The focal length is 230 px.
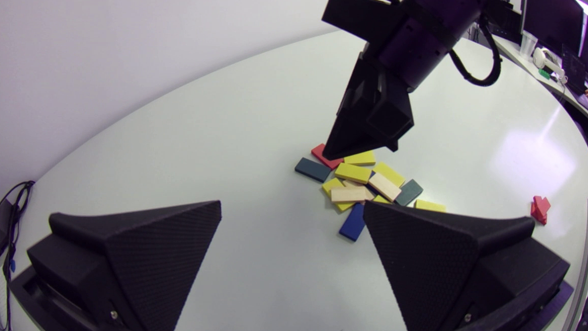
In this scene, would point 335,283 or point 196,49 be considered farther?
point 196,49

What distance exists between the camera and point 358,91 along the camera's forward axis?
15.6 cm

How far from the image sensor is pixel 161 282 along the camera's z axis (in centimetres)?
5.9

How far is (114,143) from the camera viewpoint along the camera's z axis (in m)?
0.37

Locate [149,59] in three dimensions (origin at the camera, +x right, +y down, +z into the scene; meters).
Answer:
(-0.333, -0.235, 0.409)

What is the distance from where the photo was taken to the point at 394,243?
0.272ft

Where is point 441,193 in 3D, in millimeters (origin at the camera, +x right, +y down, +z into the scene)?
(190, 39, 252)

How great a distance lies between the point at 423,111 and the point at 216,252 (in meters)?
0.39

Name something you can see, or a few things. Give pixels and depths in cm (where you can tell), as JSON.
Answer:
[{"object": "blue brick", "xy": [351, 223], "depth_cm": 24.0}, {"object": "red brick", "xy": [319, 151]}]

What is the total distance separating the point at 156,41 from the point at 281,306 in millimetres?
544

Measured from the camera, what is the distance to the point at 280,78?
17.84 inches

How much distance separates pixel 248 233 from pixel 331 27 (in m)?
0.67

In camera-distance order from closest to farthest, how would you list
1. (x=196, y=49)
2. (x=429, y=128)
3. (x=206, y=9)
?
(x=429, y=128) → (x=206, y=9) → (x=196, y=49)

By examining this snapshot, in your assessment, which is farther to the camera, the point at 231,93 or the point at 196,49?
the point at 196,49

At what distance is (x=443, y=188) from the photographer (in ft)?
0.84

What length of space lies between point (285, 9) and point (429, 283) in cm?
65.2

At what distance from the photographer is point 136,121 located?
1.355 ft

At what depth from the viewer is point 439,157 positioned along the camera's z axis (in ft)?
0.94
